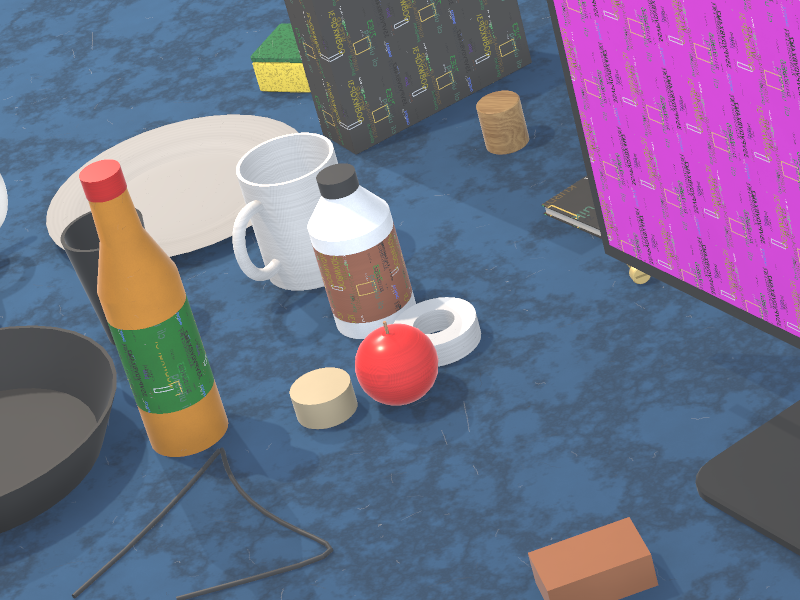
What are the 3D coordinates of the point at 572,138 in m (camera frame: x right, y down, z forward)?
(0.144, -0.135, 2.228)

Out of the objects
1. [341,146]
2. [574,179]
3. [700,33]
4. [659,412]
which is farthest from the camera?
[341,146]

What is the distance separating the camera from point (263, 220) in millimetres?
2101

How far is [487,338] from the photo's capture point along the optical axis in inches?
79.00

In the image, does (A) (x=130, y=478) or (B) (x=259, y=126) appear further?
(B) (x=259, y=126)

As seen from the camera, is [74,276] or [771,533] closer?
[771,533]

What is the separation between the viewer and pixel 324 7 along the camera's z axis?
222.1 cm

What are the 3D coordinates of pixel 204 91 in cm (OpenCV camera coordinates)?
(-18.0, -19.2, 246.1)

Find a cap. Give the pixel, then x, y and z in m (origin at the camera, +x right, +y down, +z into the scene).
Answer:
(323, 398), at (-0.056, 0.072, 1.950)

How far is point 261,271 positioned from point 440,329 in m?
0.164

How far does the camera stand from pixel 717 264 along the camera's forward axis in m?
1.777

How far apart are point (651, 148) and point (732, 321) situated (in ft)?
0.736

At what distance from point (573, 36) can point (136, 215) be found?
1.120 ft

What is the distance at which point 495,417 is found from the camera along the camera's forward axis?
1.919 m

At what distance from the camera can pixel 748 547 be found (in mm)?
1730

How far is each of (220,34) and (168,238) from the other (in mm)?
376

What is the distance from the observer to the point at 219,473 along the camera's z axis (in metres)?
1.942

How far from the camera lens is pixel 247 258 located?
2.087m
